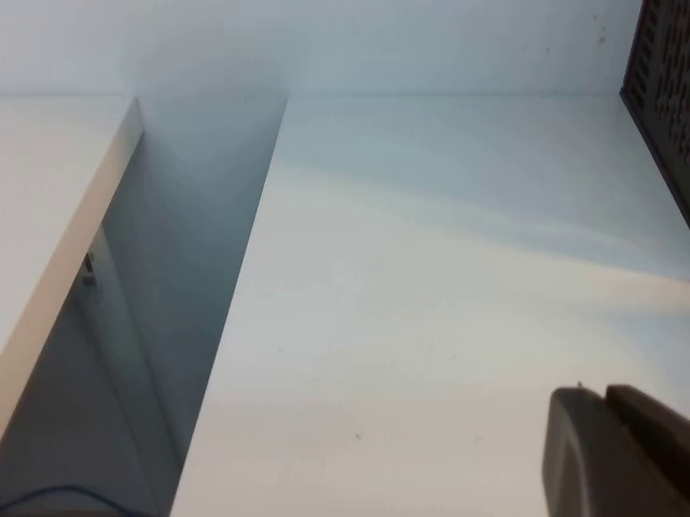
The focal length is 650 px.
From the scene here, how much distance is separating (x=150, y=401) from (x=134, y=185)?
254 mm

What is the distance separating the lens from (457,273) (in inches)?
14.88

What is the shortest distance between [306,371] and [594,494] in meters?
0.247

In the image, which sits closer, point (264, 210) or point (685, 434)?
point (685, 434)

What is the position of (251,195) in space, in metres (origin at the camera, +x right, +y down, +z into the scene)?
(-0.085, -0.070, 0.619)

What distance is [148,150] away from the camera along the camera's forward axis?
0.592 metres

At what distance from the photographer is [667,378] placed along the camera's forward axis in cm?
31.7

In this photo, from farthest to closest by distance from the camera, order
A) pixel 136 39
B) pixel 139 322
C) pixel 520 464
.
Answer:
pixel 139 322 → pixel 136 39 → pixel 520 464

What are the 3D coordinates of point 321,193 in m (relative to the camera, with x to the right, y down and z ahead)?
(-0.013, -0.052, 0.445)

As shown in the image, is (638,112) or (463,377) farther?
(638,112)

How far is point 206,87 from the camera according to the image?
1.817 feet

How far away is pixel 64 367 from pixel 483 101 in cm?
49.4

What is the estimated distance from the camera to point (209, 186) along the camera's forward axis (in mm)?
615

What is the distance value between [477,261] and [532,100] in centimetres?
22.4

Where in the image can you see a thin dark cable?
(67, 489)

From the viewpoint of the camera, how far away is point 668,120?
0.460m

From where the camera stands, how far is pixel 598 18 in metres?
0.512

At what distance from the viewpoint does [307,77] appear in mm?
545
